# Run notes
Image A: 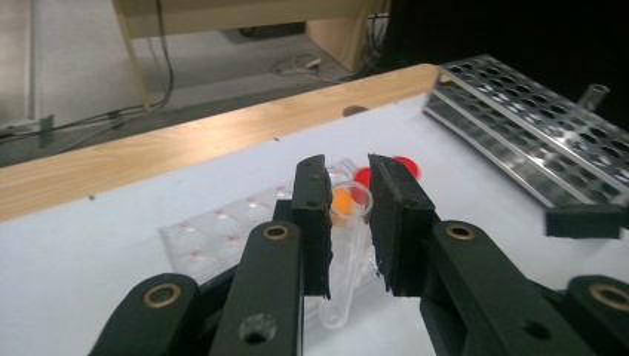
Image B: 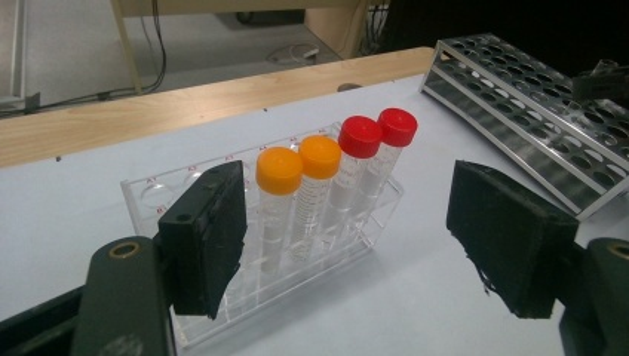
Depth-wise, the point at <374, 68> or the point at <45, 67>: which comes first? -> the point at <374, 68>
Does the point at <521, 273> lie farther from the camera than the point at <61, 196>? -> no
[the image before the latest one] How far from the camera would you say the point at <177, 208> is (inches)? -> roughly 12.2 inches
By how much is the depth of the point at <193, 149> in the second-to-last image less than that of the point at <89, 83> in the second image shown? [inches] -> 42.1 inches
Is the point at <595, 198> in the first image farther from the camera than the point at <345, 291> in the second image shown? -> yes
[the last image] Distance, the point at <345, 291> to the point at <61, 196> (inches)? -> roughly 9.2 inches
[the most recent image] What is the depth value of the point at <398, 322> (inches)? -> roughly 8.9 inches
